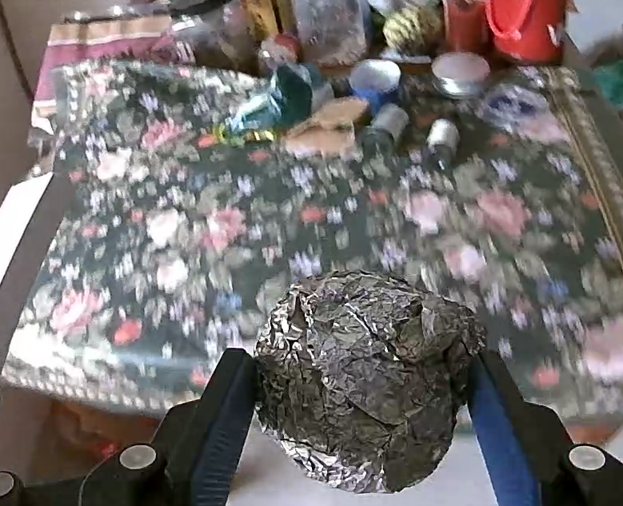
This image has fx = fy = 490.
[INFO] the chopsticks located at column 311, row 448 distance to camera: Not found
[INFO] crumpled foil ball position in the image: column 365, row 376
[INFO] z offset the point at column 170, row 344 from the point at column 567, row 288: 2 inches
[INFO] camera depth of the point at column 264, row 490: 39 inches
